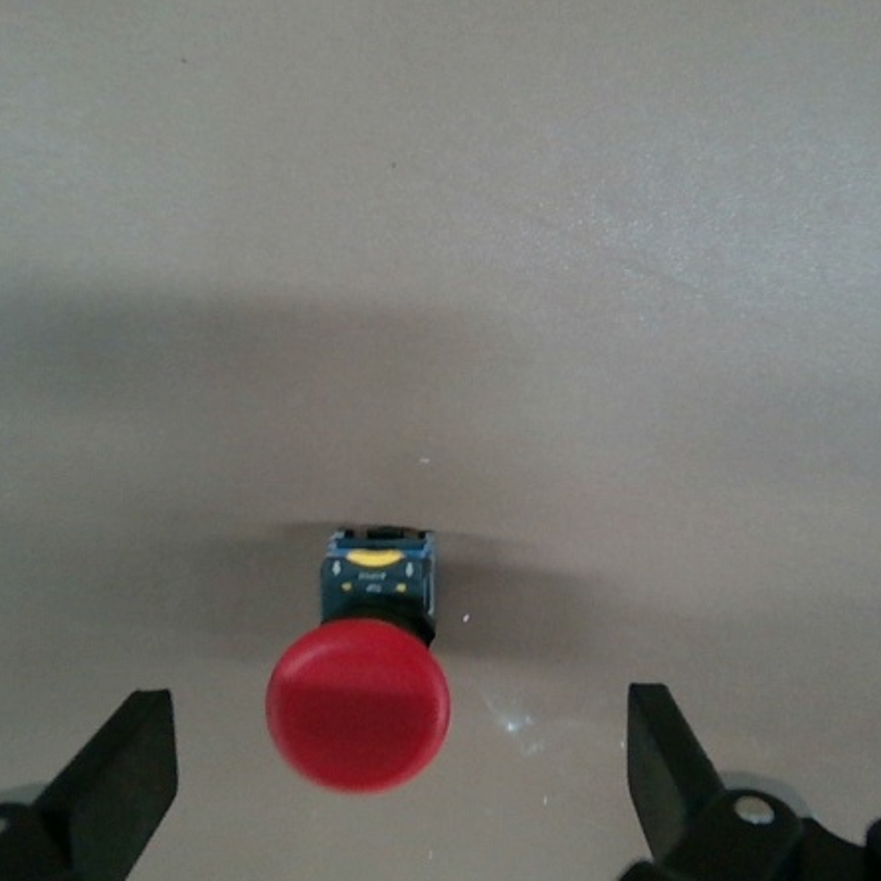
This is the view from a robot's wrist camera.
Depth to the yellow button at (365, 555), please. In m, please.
It's about 0.196 m away.
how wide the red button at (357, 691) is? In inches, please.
I'd put it at 1.5 in.
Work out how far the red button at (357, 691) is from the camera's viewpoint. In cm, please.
15.9 cm from the camera.
